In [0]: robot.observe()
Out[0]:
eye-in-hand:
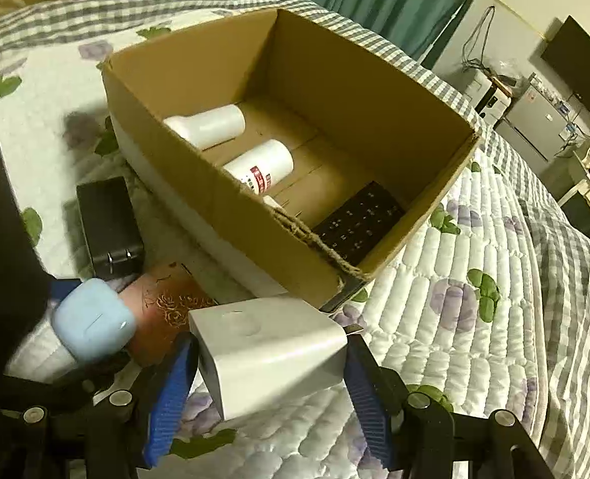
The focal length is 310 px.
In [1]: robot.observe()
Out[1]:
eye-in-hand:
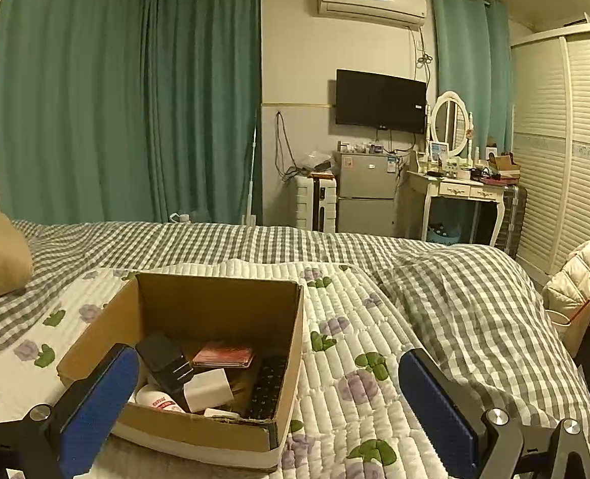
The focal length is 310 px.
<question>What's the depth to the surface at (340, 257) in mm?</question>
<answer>about 657 millimeters</answer>
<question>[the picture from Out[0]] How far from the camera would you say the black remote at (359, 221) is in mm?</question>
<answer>about 254 millimeters</answer>
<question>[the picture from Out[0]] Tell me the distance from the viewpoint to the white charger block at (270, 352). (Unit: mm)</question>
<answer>about 89 millimeters</answer>
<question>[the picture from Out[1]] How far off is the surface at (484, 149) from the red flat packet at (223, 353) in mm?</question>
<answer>about 2722 millimeters</answer>
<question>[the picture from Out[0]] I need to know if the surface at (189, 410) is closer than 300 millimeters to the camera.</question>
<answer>yes</answer>
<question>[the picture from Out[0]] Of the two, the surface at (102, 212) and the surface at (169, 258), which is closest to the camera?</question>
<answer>the surface at (102, 212)</answer>
